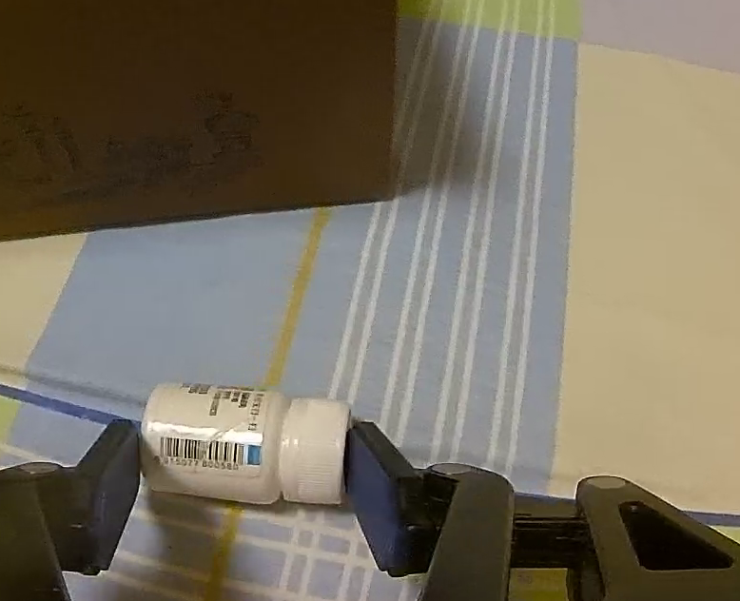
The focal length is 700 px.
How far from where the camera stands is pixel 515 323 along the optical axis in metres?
0.198

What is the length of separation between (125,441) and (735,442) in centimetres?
16.0

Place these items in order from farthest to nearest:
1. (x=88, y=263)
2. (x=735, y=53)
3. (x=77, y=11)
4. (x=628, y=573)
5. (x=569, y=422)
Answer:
(x=735, y=53), (x=88, y=263), (x=569, y=422), (x=77, y=11), (x=628, y=573)

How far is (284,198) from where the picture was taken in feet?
0.686

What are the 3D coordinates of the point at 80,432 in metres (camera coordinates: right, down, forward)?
(-0.077, 0.037, 0.179)

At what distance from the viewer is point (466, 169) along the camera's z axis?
225 mm

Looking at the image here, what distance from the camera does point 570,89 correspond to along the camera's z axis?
0.802 feet

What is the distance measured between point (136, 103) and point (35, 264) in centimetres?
7.2

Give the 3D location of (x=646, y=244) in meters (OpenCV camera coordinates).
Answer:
(0.087, -0.016, 0.212)

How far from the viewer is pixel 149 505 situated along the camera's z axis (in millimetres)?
171

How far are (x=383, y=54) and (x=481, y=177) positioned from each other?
0.068 metres

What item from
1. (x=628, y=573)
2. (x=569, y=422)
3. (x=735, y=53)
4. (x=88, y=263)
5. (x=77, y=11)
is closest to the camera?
(x=628, y=573)

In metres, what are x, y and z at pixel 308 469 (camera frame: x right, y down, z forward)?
(-0.012, 0.034, 0.141)

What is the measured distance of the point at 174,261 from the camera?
206 millimetres

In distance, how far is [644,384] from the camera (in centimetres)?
18.9

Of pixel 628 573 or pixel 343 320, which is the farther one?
pixel 343 320

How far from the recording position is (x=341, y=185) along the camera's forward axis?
0.683ft

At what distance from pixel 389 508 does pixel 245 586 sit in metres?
0.074

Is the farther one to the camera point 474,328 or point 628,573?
point 474,328

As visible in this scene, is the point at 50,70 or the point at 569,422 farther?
the point at 569,422

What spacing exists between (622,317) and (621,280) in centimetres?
1.3

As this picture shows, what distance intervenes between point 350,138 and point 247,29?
0.048m

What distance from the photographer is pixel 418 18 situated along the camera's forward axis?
26.3 cm
